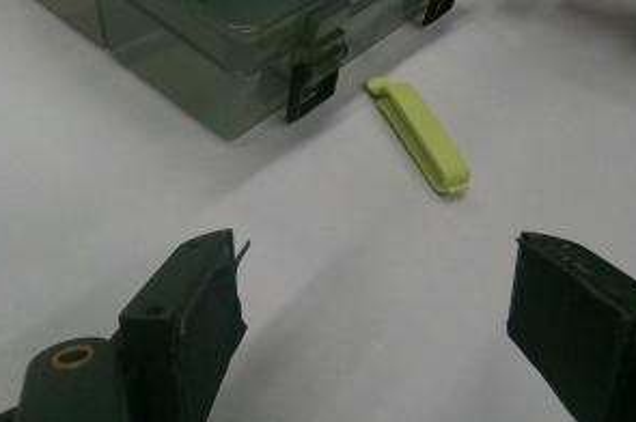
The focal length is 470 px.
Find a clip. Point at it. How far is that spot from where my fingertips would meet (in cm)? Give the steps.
Where the fingertips would meet: pixel (369, 266), depth ≈ 11.2 cm
Clip: pixel (421, 134), depth ≈ 18.6 cm
Forward = object depth - fingertip depth = 18.6 - 11.2 = 7.4 cm
Right of the fingertips ≈ 2.7 cm
Down from the fingertips ≈ -5.1 cm
Straight-line distance = √(forward² + right² + down²) = √(7.4² + 2.7² + (-5.1)²) = 9.4 cm
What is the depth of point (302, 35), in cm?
15.8
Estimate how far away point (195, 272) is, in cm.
8.6
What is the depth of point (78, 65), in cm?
17.5
